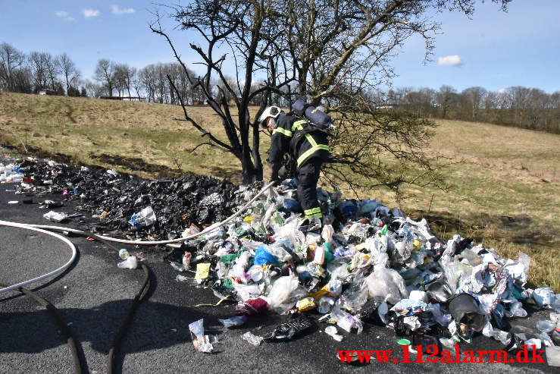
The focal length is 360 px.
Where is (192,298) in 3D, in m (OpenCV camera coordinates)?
(-0.86, 1.11, 3.60)

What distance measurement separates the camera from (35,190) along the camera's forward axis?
7363 mm

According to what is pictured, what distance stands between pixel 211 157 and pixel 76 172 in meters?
10.3

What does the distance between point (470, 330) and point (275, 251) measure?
1.92 metres

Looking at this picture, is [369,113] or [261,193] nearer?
[261,193]

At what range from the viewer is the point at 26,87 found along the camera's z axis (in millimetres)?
55344

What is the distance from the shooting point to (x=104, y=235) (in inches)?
202

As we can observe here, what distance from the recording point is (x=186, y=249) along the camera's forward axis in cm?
458

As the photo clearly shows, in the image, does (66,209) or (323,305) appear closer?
(323,305)

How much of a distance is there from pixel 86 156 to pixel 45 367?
47.6 ft

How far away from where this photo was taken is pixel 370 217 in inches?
198

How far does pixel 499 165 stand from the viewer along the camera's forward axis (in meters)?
23.8

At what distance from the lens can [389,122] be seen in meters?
7.16

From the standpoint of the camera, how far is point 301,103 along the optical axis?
15.7 ft

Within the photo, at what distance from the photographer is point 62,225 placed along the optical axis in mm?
5602

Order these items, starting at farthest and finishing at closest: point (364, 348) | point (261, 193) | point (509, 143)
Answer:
point (509, 143) > point (261, 193) > point (364, 348)

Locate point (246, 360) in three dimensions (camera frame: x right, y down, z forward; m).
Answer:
(-0.25, 1.30, 2.72)

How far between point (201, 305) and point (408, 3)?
21.4ft

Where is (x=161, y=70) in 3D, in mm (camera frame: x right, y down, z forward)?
(-19436, -19187, 59688)

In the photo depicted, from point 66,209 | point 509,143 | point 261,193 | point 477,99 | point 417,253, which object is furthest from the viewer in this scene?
point 477,99

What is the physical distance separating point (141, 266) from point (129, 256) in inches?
12.0

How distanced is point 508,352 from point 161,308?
299cm
